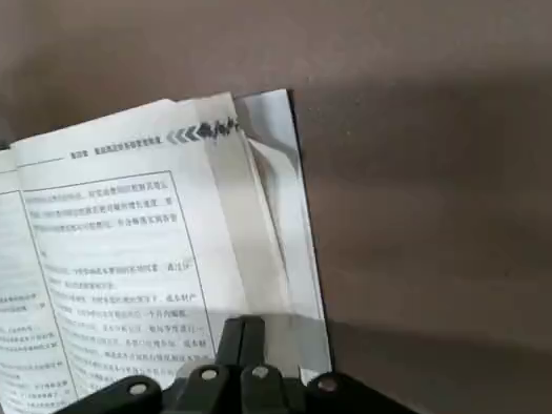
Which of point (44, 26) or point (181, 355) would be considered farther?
point (44, 26)

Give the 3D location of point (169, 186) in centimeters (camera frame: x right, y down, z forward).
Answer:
(-4.0, -0.8, 15.4)

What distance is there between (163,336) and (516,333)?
0.129 metres

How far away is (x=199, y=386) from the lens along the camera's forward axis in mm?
104

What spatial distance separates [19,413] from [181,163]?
8.31 inches

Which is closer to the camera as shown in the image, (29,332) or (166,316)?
(166,316)

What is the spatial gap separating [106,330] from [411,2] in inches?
6.96

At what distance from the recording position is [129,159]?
0.158 meters

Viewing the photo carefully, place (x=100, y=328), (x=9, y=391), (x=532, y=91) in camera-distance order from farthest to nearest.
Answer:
(x=9, y=391)
(x=100, y=328)
(x=532, y=91)

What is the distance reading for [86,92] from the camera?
0.196 m

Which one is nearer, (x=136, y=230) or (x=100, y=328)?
(x=136, y=230)

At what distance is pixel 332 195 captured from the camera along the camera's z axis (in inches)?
5.28

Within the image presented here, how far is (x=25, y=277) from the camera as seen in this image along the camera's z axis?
21.8 cm

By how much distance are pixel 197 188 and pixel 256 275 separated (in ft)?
0.128

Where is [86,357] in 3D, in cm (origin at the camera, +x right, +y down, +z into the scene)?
(-9.3, 7.4, 20.0)

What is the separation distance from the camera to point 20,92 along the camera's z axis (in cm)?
22.9

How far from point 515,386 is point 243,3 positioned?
14.4 centimetres

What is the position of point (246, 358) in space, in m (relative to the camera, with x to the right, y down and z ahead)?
(-0.009, 0.045, 0.121)

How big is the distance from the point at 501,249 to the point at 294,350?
0.267ft

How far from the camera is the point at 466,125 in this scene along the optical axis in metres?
0.106

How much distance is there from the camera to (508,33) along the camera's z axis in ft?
0.313

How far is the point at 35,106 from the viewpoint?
22.4 centimetres

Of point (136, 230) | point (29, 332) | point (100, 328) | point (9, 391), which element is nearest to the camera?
point (136, 230)
